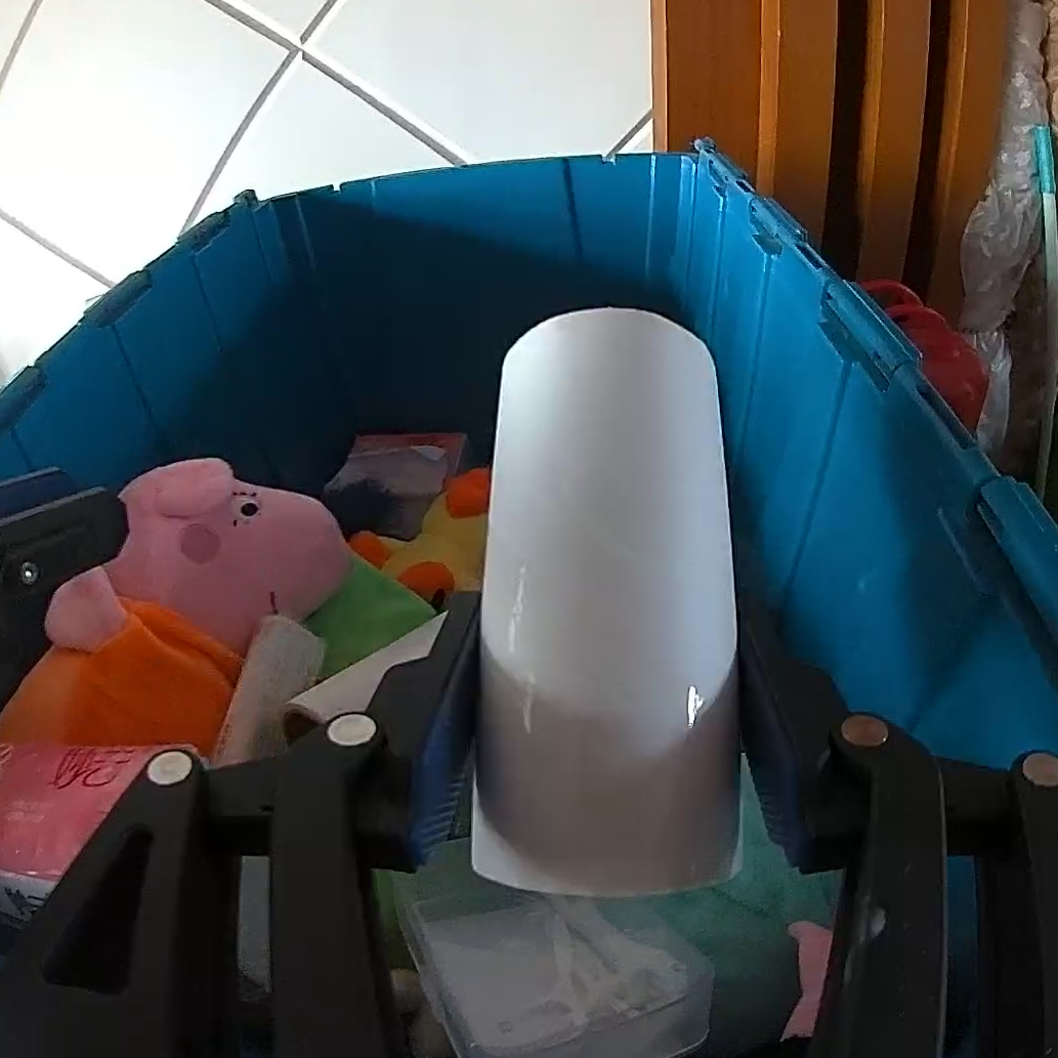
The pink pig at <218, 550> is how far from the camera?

about 21.4 cm

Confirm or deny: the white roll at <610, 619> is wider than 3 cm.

yes

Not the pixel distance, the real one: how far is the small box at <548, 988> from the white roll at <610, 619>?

about 12.4 cm

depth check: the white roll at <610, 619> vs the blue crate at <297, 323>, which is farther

the blue crate

